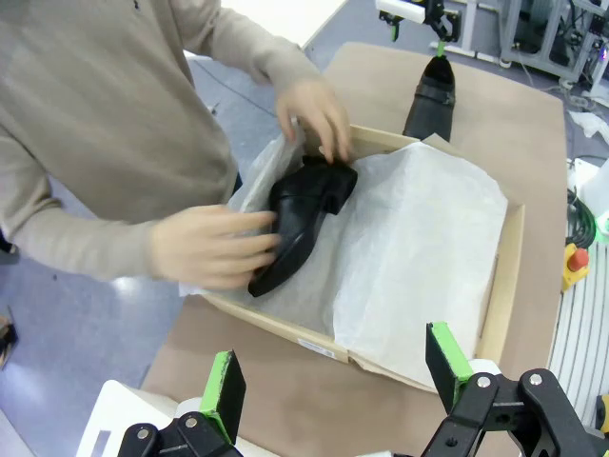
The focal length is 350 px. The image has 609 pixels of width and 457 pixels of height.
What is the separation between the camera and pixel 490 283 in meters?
0.50

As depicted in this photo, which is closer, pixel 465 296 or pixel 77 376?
pixel 465 296

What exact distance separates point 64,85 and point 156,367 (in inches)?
18.11

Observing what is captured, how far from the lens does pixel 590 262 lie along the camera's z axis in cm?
59.4

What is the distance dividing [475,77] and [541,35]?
72.31 inches

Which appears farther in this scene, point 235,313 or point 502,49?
point 502,49

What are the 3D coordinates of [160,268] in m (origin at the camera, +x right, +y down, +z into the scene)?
(-0.161, 0.038, 0.363)

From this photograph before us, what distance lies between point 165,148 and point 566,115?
2.30 m

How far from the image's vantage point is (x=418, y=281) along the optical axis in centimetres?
42.9

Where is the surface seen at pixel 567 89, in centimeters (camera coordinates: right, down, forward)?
(181.8, -99.4, 174.2)

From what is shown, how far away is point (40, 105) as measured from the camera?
1.094 feet

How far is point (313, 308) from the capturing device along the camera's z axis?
52.7cm

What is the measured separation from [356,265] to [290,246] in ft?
0.31

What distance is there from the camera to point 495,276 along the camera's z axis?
1.645 ft

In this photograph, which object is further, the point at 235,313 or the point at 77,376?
the point at 77,376

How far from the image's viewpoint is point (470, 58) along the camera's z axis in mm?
1982

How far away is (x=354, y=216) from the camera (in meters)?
0.55

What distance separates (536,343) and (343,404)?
319 millimetres

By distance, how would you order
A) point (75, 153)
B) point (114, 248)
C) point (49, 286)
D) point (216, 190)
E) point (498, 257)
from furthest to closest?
point (49, 286), point (216, 190), point (498, 257), point (75, 153), point (114, 248)

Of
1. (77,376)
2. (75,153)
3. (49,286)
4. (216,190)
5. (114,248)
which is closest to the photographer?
(114,248)

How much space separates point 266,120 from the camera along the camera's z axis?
1.97 metres

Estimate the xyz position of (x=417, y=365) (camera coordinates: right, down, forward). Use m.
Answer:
(0.136, 0.159, 0.384)

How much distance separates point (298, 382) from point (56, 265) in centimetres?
38.3
